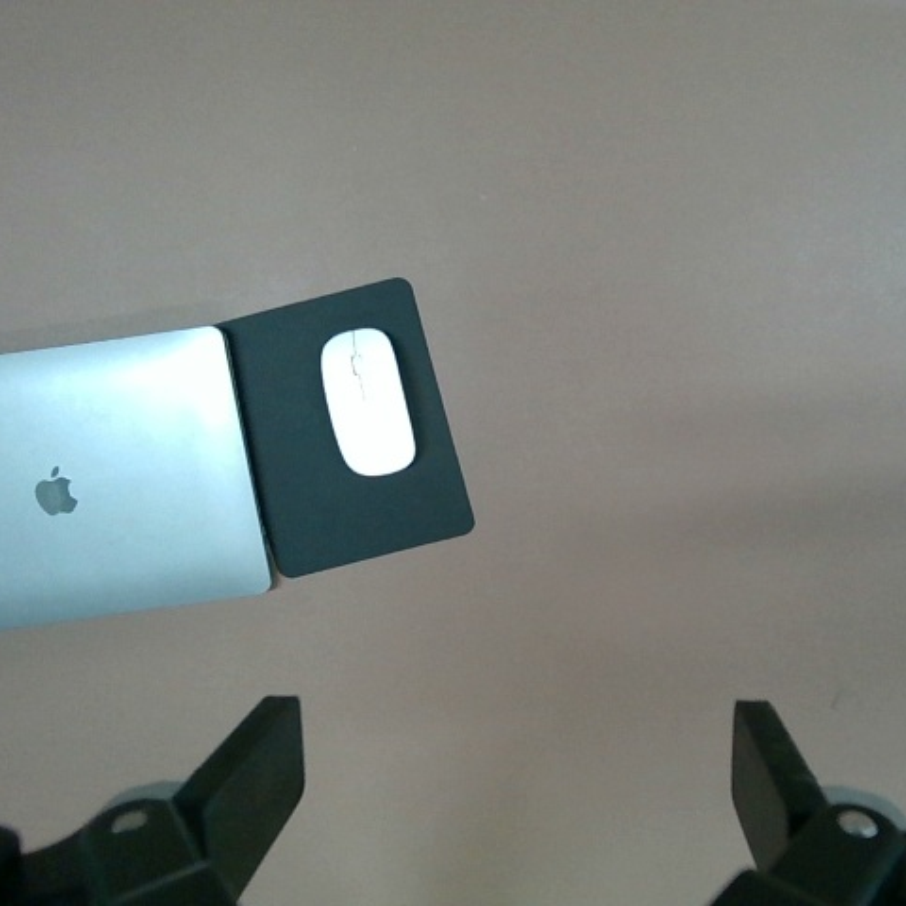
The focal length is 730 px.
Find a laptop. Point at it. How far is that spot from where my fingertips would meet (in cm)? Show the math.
Where the fingertips would meet: pixel (516, 737), depth ≈ 16.4 cm
Laptop: pixel (106, 491), depth ≈ 56.5 cm
Ahead = object depth − fingertip depth = 56.5 − 16.4 = 40.1 cm
Right of the fingertips ≈ -34.5 cm
Down from the fingertips ≈ -3.8 cm
Distance = √(ahead² + right² + down²) = √(40.1² + (-34.5)² + (-3.8)²) = 53.0 cm
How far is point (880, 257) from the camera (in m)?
0.578
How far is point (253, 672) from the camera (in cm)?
59.6
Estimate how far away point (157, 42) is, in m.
0.534
